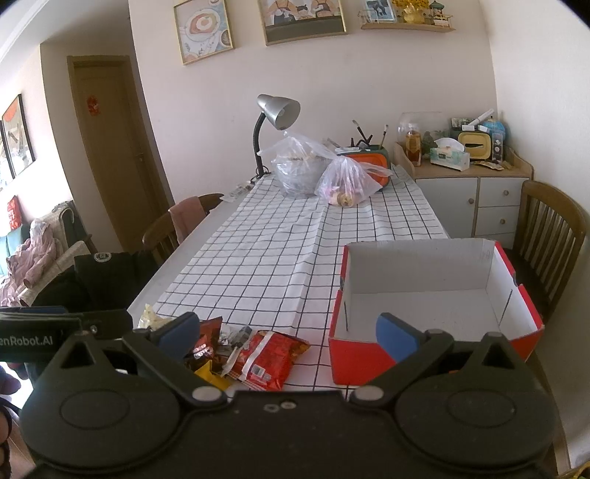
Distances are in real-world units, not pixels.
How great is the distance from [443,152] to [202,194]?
1228mm

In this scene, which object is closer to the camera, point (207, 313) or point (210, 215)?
point (207, 313)

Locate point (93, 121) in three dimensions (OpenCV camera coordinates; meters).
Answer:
(-1.745, -1.149, 1.764)

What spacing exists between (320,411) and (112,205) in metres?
2.605

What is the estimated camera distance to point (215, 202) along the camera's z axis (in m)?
1.156

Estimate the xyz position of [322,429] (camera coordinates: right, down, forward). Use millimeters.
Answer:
(6, 35, 46)

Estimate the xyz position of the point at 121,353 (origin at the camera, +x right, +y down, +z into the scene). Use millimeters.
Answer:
(-54, 32, 70)

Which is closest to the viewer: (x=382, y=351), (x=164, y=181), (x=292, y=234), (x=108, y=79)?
(x=382, y=351)

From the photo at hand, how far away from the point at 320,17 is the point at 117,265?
133.2cm

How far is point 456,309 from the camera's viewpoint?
40.1 cm

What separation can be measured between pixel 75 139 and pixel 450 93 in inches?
101.67

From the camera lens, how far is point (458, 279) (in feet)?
1.390

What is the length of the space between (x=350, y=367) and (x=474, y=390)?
285mm

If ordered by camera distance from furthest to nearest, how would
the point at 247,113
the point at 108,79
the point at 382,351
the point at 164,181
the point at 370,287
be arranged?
the point at 164,181 → the point at 108,79 → the point at 247,113 → the point at 370,287 → the point at 382,351

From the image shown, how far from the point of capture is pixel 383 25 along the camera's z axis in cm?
82.9

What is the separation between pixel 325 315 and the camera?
1.532 ft

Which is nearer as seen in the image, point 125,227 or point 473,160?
point 473,160

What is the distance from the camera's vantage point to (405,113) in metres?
1.045

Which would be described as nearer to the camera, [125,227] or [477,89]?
[477,89]

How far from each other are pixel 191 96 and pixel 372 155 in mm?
972

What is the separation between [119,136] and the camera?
2111mm

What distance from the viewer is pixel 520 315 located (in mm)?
266

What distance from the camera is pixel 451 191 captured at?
3.015ft
